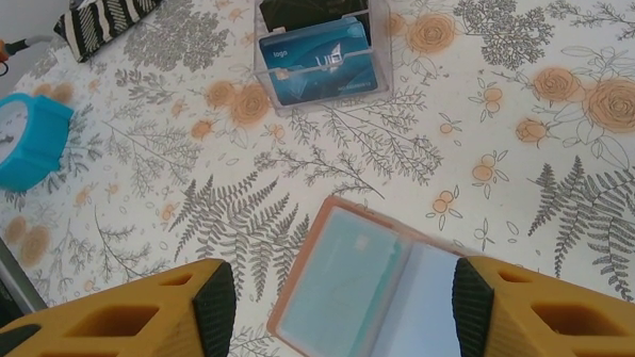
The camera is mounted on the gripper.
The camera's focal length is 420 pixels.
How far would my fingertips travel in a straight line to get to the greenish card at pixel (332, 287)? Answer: From the end effector fingertips to the greenish card at pixel (332, 287) it is 20.5 centimetres.
